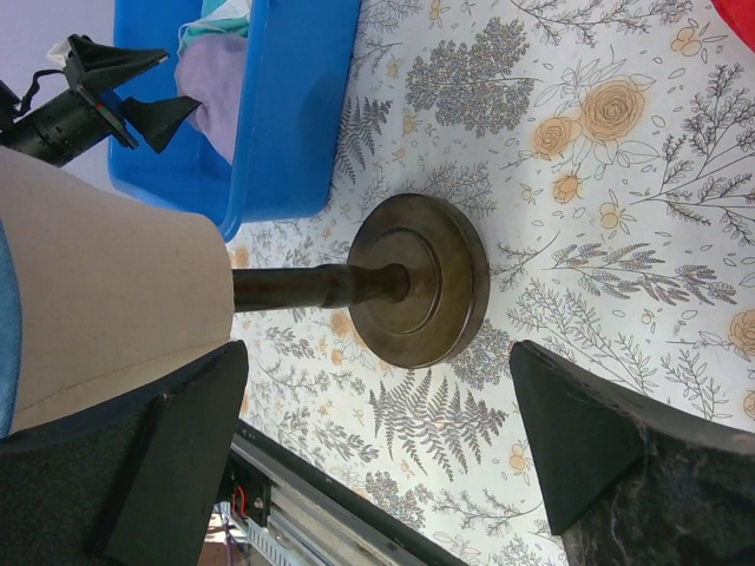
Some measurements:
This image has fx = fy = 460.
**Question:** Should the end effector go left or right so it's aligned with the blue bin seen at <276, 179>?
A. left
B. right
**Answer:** A.

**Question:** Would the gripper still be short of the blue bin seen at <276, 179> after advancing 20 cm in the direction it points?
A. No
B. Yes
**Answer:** B.

